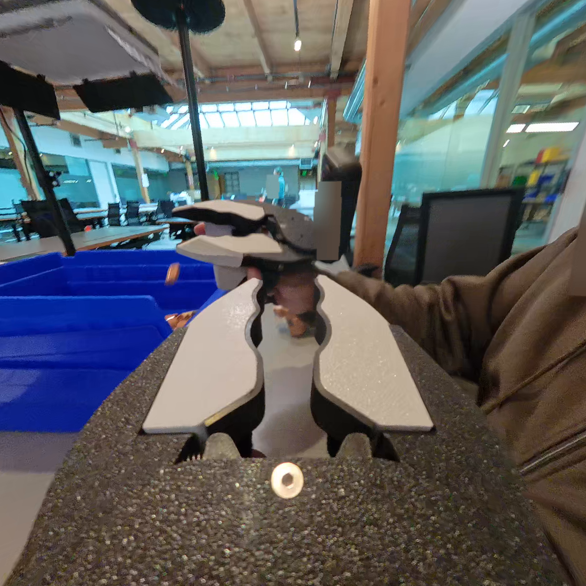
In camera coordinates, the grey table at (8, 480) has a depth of 25.5 centimeters.
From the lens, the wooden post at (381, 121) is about 152.2 centimeters away.
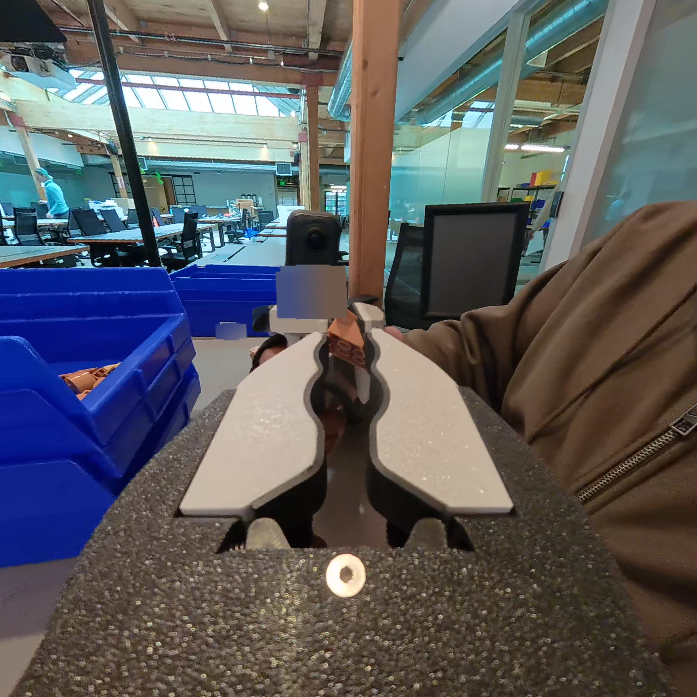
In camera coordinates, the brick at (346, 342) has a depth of 14.0 centimeters.
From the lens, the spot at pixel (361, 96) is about 146.5 centimeters away.
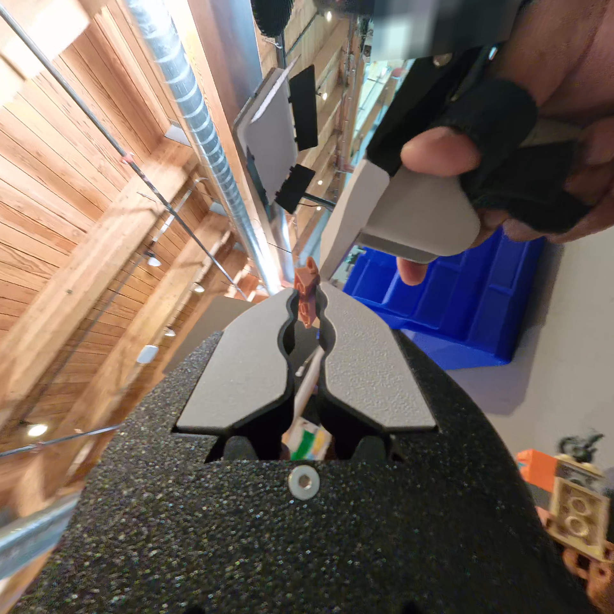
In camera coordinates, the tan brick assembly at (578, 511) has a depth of 11.5 centimeters.
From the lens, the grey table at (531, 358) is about 21.7 centimeters away.
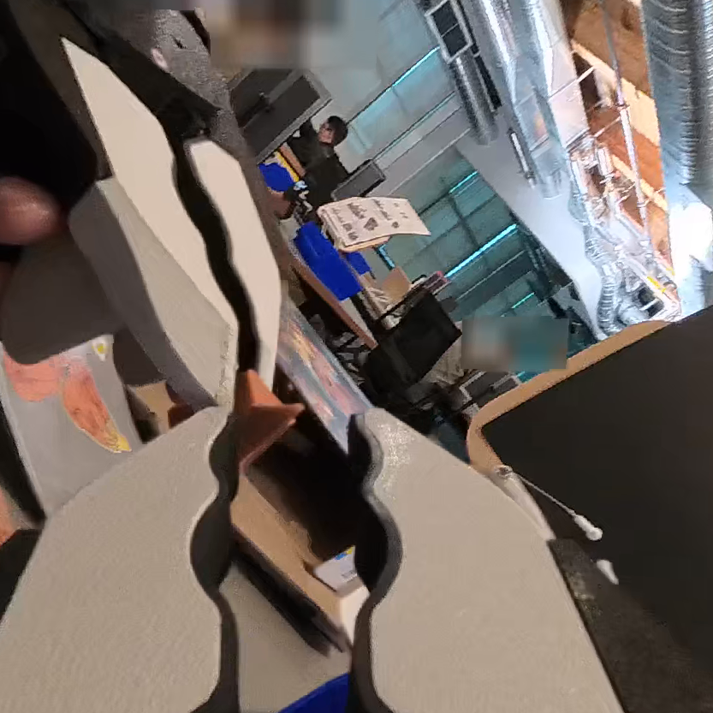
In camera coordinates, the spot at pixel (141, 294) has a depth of 14.6 centimeters.
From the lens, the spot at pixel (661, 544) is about 57.1 centimeters away.
